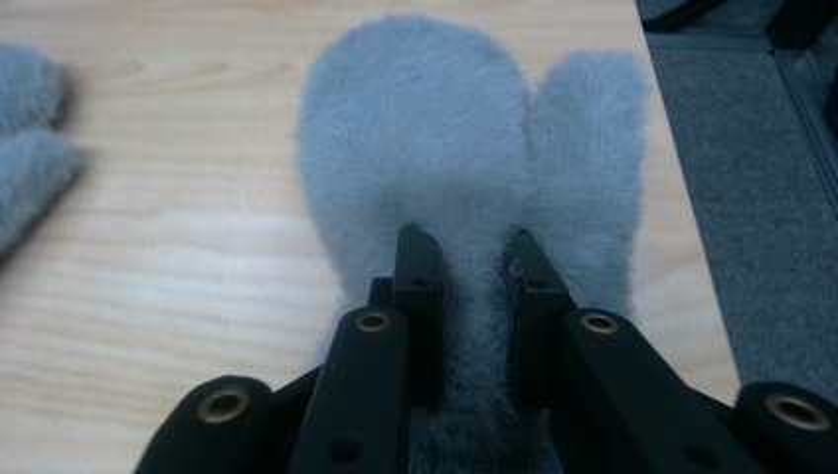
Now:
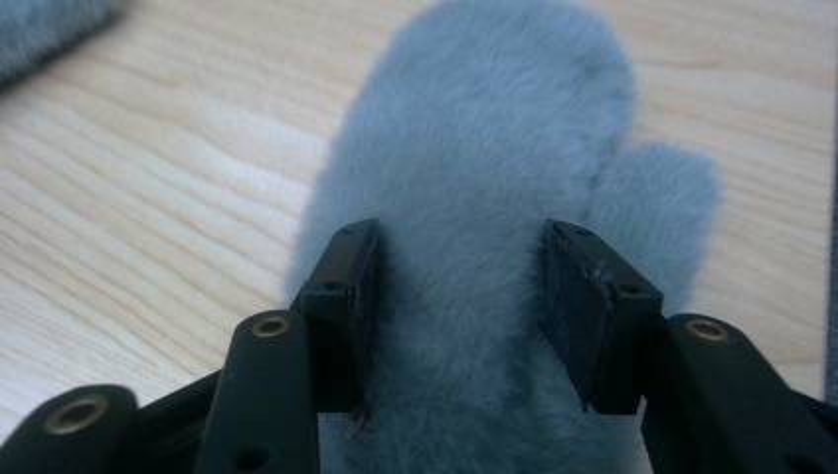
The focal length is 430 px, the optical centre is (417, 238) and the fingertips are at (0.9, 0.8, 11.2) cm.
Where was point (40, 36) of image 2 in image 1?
[24, 209]
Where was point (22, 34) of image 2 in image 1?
[9, 212]
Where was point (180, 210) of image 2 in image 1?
[205, 311]
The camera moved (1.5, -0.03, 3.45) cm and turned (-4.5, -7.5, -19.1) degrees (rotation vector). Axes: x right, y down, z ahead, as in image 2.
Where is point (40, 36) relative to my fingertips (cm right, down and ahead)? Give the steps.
In image 1: (24, 209)
Lens distortion: small
With the camera's turn undone = (24, 209) rotated by (4.5, 7.5, 19.1) degrees = (143, 71)
Parallax in x = 143 - 40 = 103 px
Pixels from centre = 143 - 417 = -274 px
Depth = (focal length × move right - pixels from centre × move ahead) / parallax = (430 × 1.5 - (-274) × 3.45) / 103 = (645 - (-945.3)) / 103 = 1590.3 / 103 = 15.4 cm
Right of the camera = (x - centre x) × depth / focal length = (40 - 417) × 15.4 / 430 = -13.5 cm
Down from the camera = (y - centre y) × depth / focal length = (36 - 238) × 15.4 / 430 = -7.2 cm
From the fingertips = (right, down, depth) - fingertips = (-13.5, -7.2, 15.4) - (0.9, 0.8, 11.2) = (-14.4, -8.0, 4.2) cm
Would the fingertips close on that exact spot? no
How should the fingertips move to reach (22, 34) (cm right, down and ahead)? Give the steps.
In image 1: (9, 212)
Lens distortion: small
With the camera's turn undone = (9, 212) rotated by (4.5, 7.5, 19.1) degrees = (130, 70)
Parallax in x = 130 - 22 = 108 px
Pixels from centre = 130 - 417 = -287 px
Depth = (focal length × move right - pixels from centre × move ahead) / parallax = (430 × 1.5 - (-287) × 3.45) / 108 = (645 - (-990.15)) / 108 = 1635.15 / 108 = 15.1 cm
Right of the camera = (x - centre x) × depth / focal length = (22 - 417) × 15.1 / 430 = -13.9 cm
Down from the camera = (y - centre y) × depth / focal length = (34 - 238) × 15.1 / 430 = -7.2 cm
From the fingertips = (right, down, depth) - fingertips = (-13.9, -7.2, 15.1) - (0.9, 0.8, 11.2) = (-14.8, -8.0, 3.9) cm
Would the fingertips close on that exact spot? no
